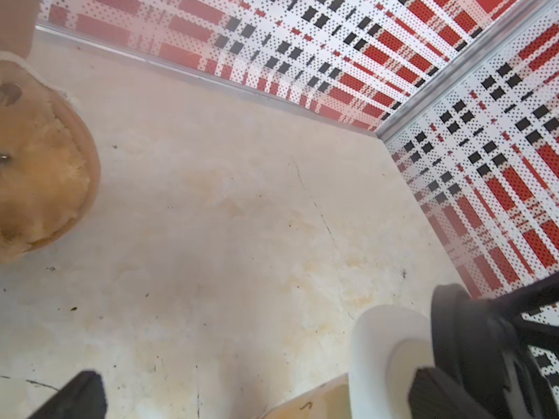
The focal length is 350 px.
The lateral offset of the leak-proof paper at (373, 367) from the gripper fingertips is 5.9 centimeters right.
The distance from the fingertips to the black round lid at (461, 340) is 10.4 centimeters.
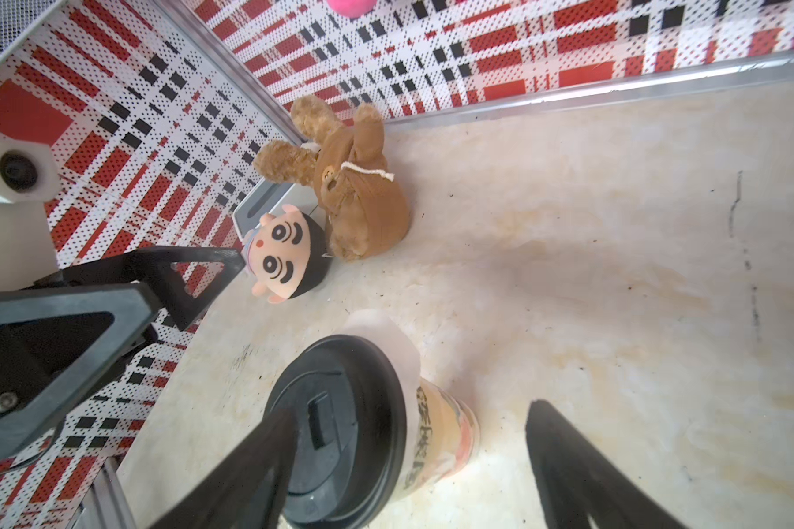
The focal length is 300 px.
The lateral offset of the doll at (284, 256) from the gripper fingertips is 17.7 centimeters left.
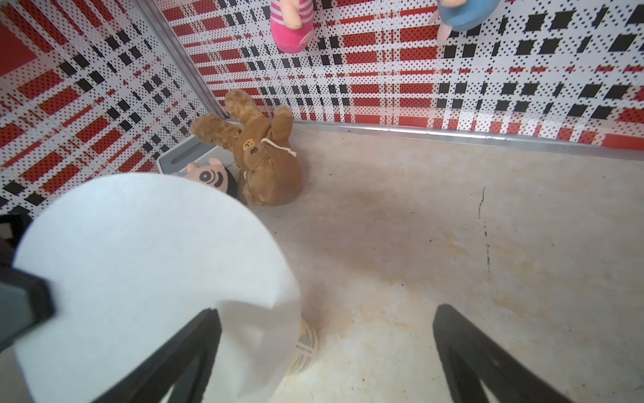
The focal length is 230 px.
The lateral offset of the cup at (309, 345) from the gripper fingertips is 2.0 centimeters left.
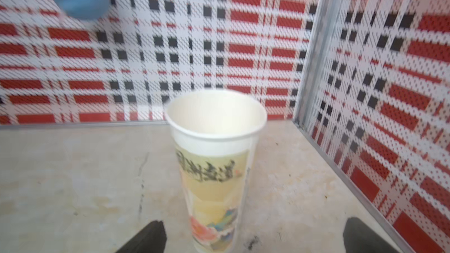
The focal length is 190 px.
The lateral offset of the cup at (214, 167) from the gripper fingertips is 3.0 centimeters left.
